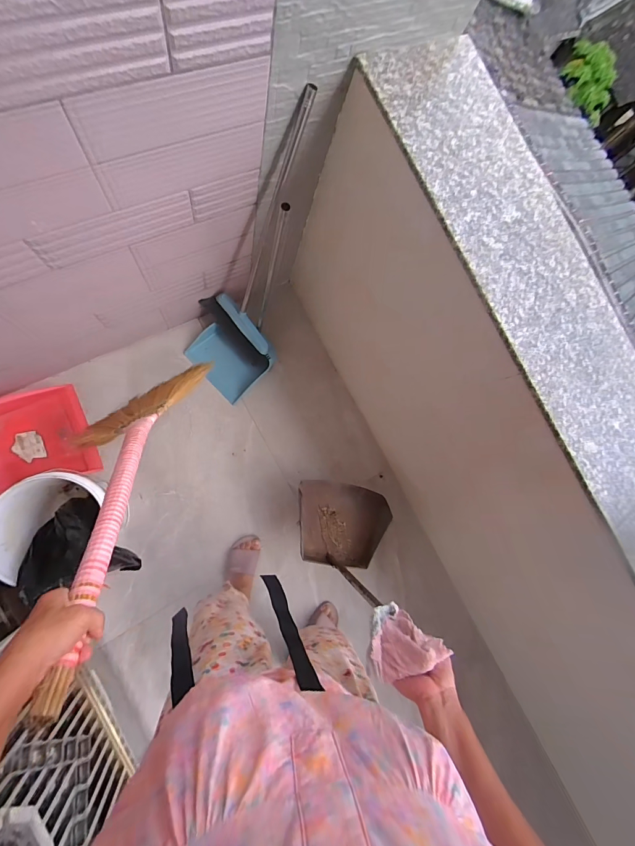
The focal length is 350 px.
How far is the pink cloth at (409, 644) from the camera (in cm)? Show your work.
Edge pixels: (375, 608), (443, 661)
Physical size ~ 12.7 cm
Size in pixels = sqrt((443 - 375)**2 + (661 - 608)**2) = 86 px
Depth = focal length * physical size / size in pixels = 350 * 12.7 / 86 = 51.7 cm
